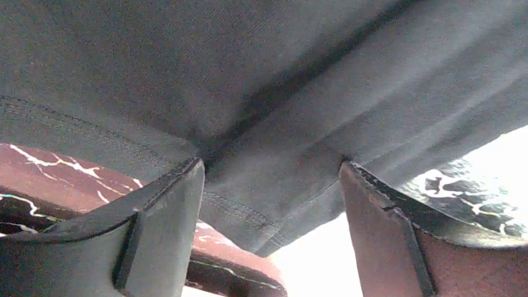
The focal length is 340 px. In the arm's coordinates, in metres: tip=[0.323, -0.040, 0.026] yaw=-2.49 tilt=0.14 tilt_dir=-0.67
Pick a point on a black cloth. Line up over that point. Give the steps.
Black cloth: pixel (276, 47)
Spot straight below the gripper: (272, 166)
Gap right in the picture ≈ 0.000 m
Gap up in the picture ≈ 0.055 m
Picture right, in the arm's axes = (cos(yaw), sin(yaw)) = (cos(-2.49), sin(-2.49)) = (-0.795, -0.606)
Picture up, in the arm's axes = (-sin(yaw), cos(yaw)) = (0.606, -0.795)
Move = gap right × picture right + gap up × picture up = 0.000 × (-0.795, -0.606) + 0.055 × (0.606, -0.795) = (0.033, -0.044) m
New position = tip + move = (0.323, -0.040) + (0.033, -0.044) = (0.356, -0.084) m
Distance to move = √(0.033² + (-0.044)²) = 0.055 m
Lined up before the move (within 0.02 m)? 0.055 ≥ 0.02, so no
